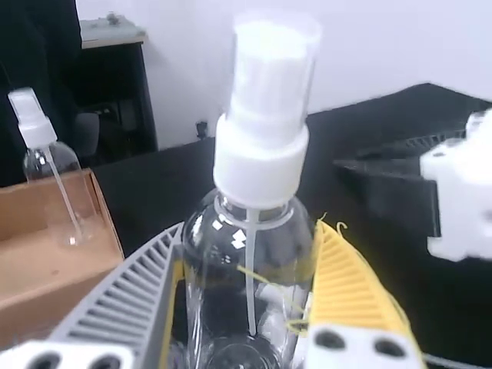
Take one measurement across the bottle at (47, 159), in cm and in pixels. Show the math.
Actual size ≈ 14.4 cm
Edge pixels: (17, 90), (84, 241)
Size in pixels = √((84 - 17)² + (241 - 90)²) = 165 px
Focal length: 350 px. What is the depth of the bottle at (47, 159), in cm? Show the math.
Distance = focal length · actual size / size in pixels = 350 · 14.4 / 165 = 30.5 cm
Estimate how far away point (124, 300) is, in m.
0.09
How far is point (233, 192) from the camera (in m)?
0.10
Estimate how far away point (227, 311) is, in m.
0.11
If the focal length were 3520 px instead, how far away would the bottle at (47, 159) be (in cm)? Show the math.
Distance = focal length · actual size / size in pixels = 3520 · 14.4 / 165 = 307.2 cm
